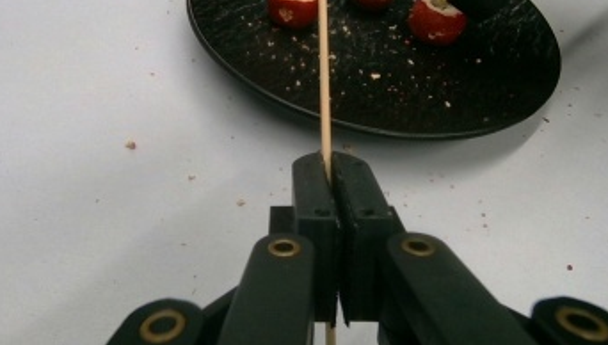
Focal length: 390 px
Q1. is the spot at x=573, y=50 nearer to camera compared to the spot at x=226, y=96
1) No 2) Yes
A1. 1

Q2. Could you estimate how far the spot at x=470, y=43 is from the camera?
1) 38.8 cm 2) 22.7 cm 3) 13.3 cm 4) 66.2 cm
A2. 2

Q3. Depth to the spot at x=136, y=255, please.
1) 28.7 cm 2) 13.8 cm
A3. 2

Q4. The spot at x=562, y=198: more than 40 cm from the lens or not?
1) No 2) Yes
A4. 1

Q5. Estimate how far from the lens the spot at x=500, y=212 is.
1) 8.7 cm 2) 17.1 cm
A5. 2

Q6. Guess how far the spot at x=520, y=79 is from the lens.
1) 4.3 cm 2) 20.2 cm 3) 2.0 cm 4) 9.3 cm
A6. 2

